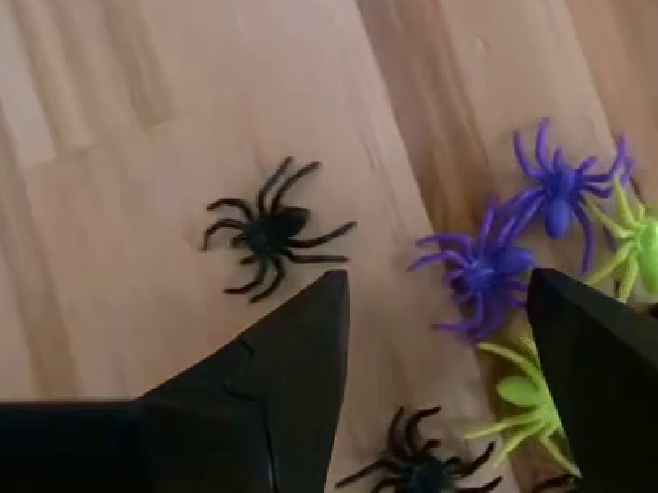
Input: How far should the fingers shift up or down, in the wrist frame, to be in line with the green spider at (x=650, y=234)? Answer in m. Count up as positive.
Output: 0.010
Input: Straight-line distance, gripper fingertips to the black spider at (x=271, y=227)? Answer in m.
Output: 0.042
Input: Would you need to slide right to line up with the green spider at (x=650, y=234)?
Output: Yes.
